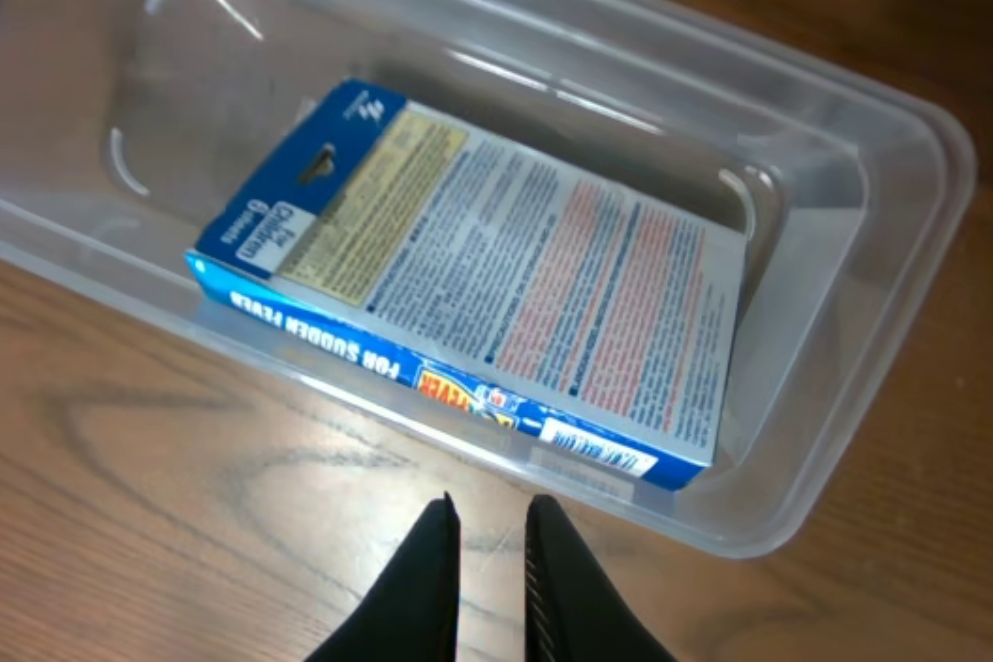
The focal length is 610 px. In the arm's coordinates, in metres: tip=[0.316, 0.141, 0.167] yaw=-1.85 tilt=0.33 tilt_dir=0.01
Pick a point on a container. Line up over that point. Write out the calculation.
Container: at (93, 115)
Spot straight below the gripper: (522, 406)
Gap right in the picture ≈ -0.203 m
Gap up in the picture ≈ 0.108 m
Picture right, in the arm's axes = (cos(yaw), sin(yaw)) = (cos(-1.85), sin(-1.85)) = (-0.276, -0.961)
Picture up, in the arm's axes = (-sin(yaw), cos(yaw)) = (0.961, -0.276)
Move = gap right × picture right + gap up × picture up = -0.203 × (-0.276, -0.961) + 0.108 × (0.961, -0.276) = (0.160, 0.165) m
New position = tip + move = (0.316, 0.141) + (0.160, 0.165) = (0.476, 0.306) m
Length of the move = √(0.160² + 0.165²) = 0.230 m
Lined up before the move (within 0.02 m)? 0.230 ≥ 0.02, so no
